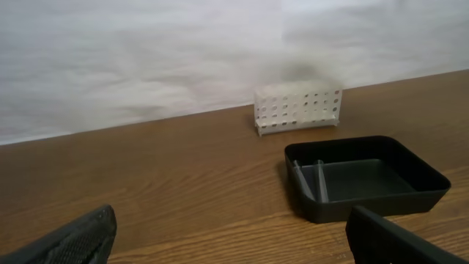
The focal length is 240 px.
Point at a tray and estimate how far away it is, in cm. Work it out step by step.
Pixel: (410, 202)
Edges: (293, 184), (436, 170)
Size in the image = √((436 − 293)² + (184 − 170)²) = 144 px
True size ≈ 19.1 cm
Depth = focal length × true size ÷ size in the image = 240 × 19.1 ÷ 144 = 31.8 cm
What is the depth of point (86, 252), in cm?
8.1
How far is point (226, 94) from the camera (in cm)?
63.7
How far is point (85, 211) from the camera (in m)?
0.354
